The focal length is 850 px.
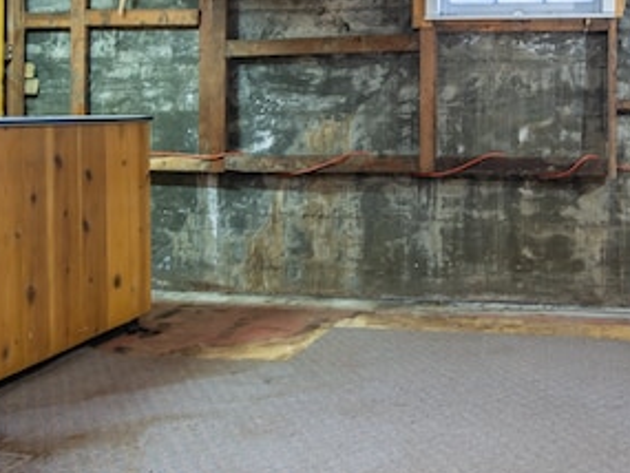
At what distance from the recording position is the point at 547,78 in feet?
15.7

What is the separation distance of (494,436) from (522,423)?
181 millimetres

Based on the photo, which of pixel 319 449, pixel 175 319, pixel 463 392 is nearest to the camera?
pixel 319 449

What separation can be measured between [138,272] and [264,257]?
1.04 meters

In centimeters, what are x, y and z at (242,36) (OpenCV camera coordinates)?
(-45, -122, 507)

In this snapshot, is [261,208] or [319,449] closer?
[319,449]

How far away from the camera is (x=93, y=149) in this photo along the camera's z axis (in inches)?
152

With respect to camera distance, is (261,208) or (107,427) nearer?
(107,427)

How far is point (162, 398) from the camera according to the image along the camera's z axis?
10.5 feet

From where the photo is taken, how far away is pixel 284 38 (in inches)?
197

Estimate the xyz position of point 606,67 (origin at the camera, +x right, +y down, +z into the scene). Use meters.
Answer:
(1.61, -0.94, 4.67)

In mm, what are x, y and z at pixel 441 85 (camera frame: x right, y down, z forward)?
(730, -884, 4886)

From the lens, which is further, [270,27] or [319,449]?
[270,27]

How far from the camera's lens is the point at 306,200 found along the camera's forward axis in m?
5.12

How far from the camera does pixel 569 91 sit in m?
4.76

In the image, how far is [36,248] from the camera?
3.46m

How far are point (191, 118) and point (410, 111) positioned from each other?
1339 millimetres

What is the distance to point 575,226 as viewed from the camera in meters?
4.85

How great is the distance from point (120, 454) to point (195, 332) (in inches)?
62.8

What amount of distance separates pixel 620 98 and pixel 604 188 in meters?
0.51

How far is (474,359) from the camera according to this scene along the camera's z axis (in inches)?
149

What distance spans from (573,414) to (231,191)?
8.86 feet

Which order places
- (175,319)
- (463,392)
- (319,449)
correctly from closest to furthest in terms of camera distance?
(319,449), (463,392), (175,319)
